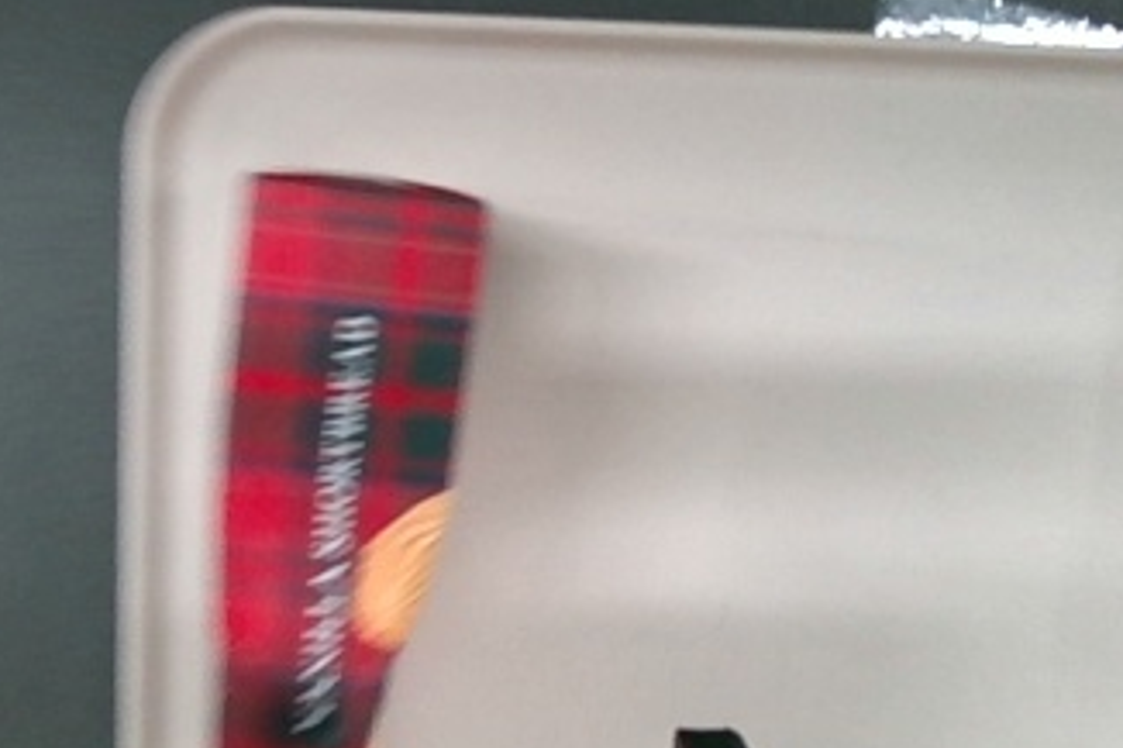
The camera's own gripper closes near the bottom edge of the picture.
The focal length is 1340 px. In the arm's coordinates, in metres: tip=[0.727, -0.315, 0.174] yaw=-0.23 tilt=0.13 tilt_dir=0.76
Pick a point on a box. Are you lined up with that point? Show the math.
Box: pixel (342, 539)
Spot straight below the gripper: (271, 615)
Gap right in the picture ≈ 0.012 m
Gap up in the picture ≈ 0.012 m
Picture right, in the arm's axes = (cos(yaw), sin(yaw)) = (cos(-0.23), sin(-0.23)) = (0.974, -0.228)
Picture up, in the arm's axes = (-sin(yaw), cos(yaw)) = (0.228, 0.974)
Move = gap right * picture right + gap up * picture up = 0.012 * (0.974, -0.228) + 0.012 * (0.228, 0.974) = (0.014, 0.009) m
Target = tip + move = (0.727, -0.315) + (0.014, 0.009) = (0.741, -0.306) m
Distance to move = sqrt(0.014^2 + 0.009^2) = 0.017 m
Lined up (within 0.02 m)? 0.017 < 0.02, so yes
